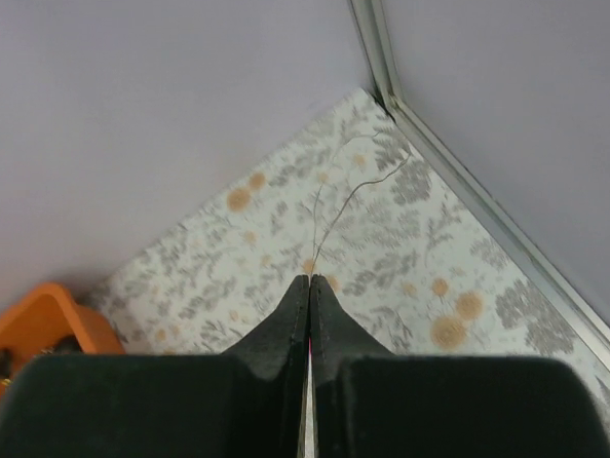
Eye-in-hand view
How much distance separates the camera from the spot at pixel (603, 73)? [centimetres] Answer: 23cm
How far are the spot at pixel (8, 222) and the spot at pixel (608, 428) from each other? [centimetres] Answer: 69cm
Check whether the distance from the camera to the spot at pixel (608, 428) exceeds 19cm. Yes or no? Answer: Yes
